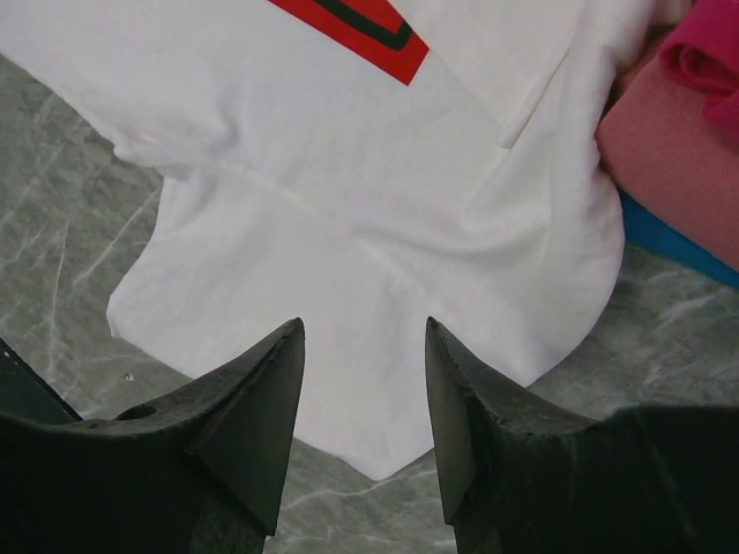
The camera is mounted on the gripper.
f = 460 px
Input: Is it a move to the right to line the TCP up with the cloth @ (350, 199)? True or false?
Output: false
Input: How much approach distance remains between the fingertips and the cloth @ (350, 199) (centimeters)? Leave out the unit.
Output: 10.2
